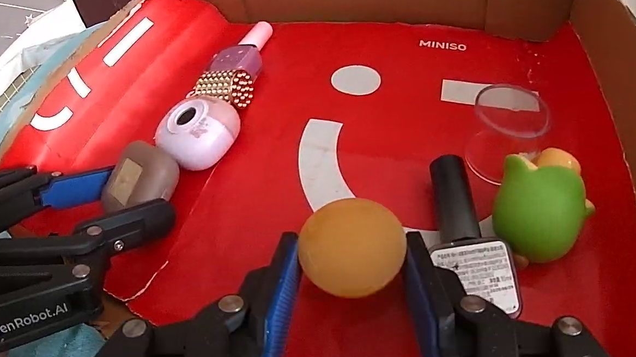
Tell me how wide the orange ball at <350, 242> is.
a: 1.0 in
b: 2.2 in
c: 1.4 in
c

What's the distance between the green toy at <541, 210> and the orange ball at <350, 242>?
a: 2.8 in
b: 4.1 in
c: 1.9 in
a

